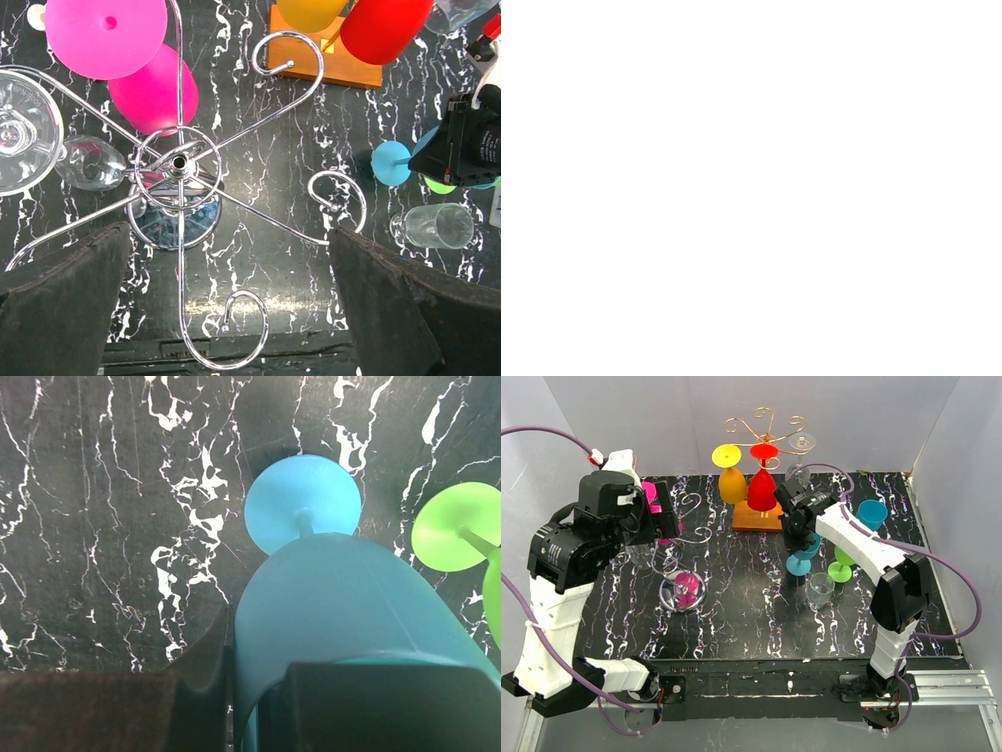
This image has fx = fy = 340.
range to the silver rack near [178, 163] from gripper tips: 8.1 centimetres
